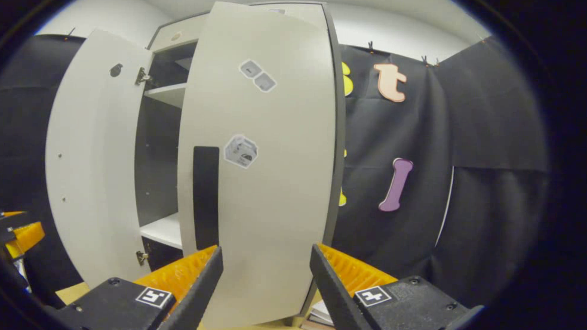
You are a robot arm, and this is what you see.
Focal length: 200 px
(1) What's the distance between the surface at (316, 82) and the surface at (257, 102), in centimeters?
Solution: 11.7
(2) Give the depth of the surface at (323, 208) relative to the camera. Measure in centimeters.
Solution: 33.3
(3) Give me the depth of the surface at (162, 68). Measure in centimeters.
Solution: 41.4
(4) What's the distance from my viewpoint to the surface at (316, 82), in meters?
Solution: 0.313
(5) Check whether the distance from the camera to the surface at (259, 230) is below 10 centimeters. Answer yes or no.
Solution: No.
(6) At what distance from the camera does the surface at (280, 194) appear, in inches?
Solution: 12.2
